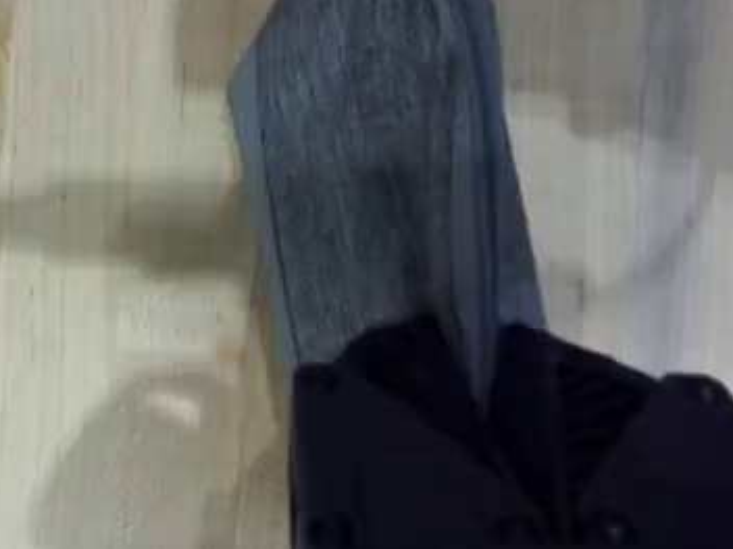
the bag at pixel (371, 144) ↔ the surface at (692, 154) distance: 14.3 centimeters
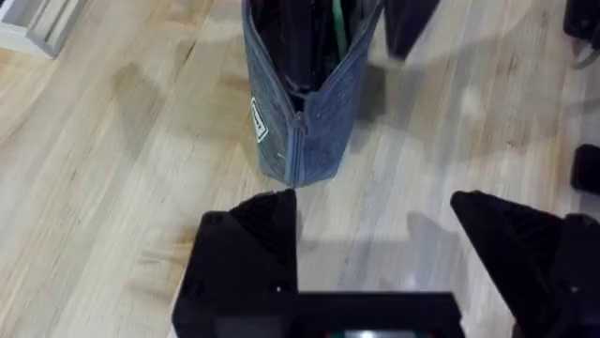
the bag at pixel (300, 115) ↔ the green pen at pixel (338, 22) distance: 14.6 centimeters
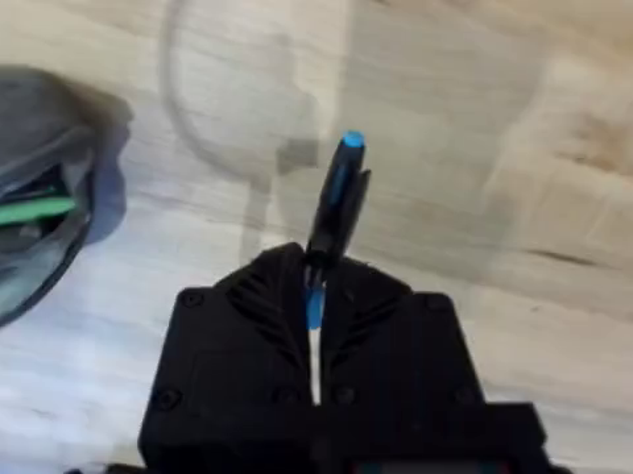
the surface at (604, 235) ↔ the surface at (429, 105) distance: 14.3 centimeters
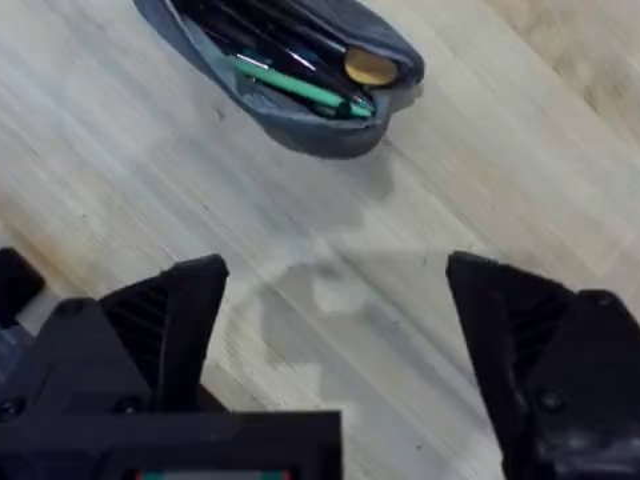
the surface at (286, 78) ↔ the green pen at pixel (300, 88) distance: 1.3 centimeters
